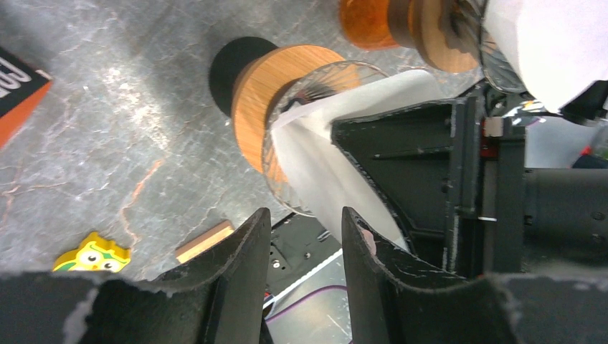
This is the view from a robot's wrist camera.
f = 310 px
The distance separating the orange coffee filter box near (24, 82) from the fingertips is 0.241 meters.
